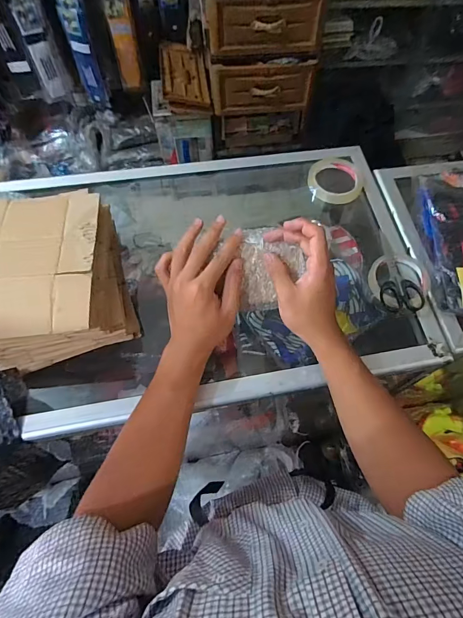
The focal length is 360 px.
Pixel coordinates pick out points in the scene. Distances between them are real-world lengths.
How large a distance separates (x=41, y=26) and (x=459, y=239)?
67.39 inches

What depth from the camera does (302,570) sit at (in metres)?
0.28

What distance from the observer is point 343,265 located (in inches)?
24.79

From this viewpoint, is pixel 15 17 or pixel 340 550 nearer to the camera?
pixel 340 550

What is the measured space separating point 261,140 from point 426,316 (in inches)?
60.04

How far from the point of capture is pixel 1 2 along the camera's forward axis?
4.825 ft

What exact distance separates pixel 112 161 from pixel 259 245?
5.523 feet

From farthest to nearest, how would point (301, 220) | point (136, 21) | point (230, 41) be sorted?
point (136, 21) > point (230, 41) > point (301, 220)

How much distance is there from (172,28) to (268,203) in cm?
101.6

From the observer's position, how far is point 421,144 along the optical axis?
2.02 m

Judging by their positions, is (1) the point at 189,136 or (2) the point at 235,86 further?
(1) the point at 189,136

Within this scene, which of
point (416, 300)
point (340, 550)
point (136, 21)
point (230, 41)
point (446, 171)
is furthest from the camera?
point (136, 21)

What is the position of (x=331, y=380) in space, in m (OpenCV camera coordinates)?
(0.130, 0.092, 0.447)

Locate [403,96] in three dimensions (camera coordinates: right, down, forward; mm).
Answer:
(886, -1079, 1803)

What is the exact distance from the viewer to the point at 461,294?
0.52 meters

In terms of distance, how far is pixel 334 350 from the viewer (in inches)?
16.89

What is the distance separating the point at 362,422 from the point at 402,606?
0.672ft

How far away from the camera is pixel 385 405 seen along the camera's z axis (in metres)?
0.42

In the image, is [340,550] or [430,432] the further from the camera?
[430,432]

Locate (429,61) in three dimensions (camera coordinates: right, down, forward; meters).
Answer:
(0.972, -1.195, 1.711)

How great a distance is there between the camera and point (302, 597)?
0.25m

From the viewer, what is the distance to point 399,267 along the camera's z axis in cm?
56.1

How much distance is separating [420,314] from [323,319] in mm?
199
